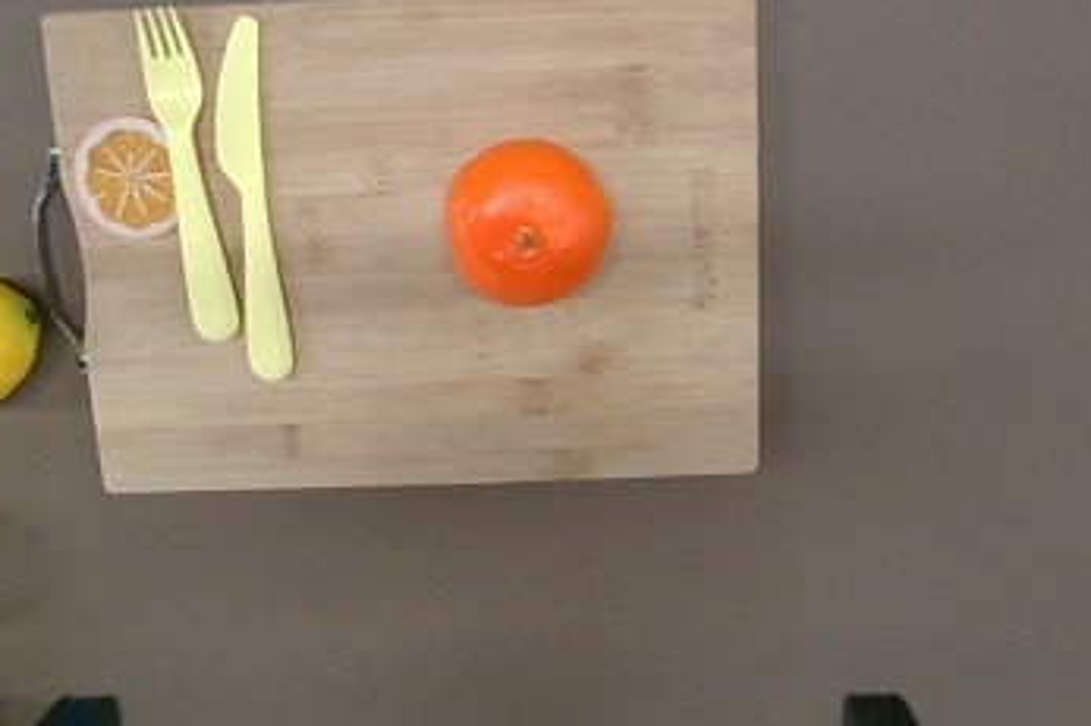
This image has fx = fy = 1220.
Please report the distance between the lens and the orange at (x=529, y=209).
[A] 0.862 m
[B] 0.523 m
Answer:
B
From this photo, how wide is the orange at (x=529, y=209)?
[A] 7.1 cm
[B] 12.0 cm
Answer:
A
